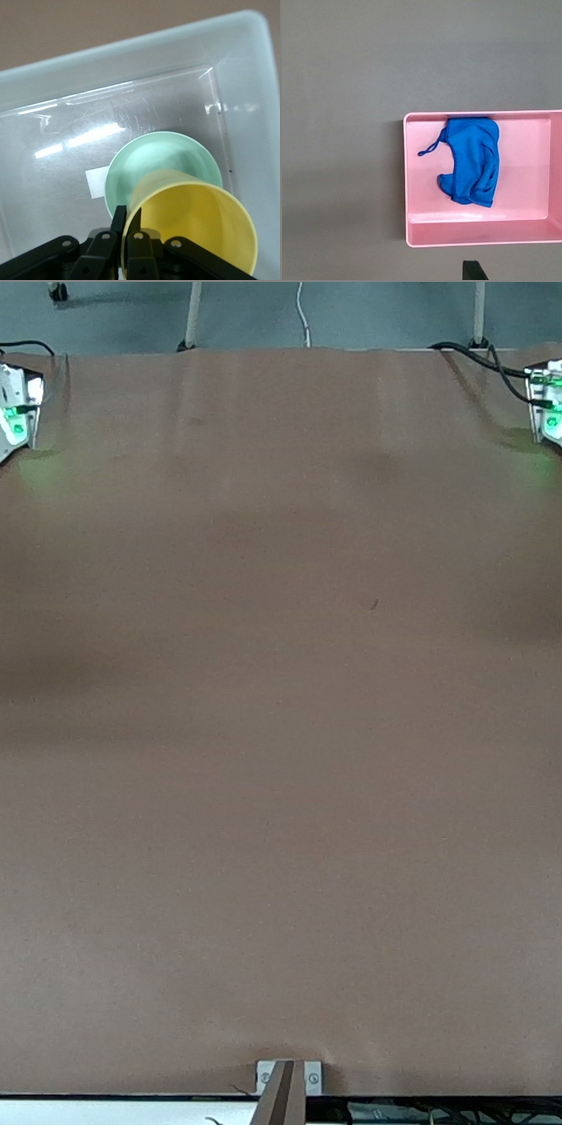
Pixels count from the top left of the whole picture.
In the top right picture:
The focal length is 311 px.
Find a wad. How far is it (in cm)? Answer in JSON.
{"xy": [471, 161], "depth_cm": 62.1}
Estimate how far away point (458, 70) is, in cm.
62.3
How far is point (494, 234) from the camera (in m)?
0.617
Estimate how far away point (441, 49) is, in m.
0.618
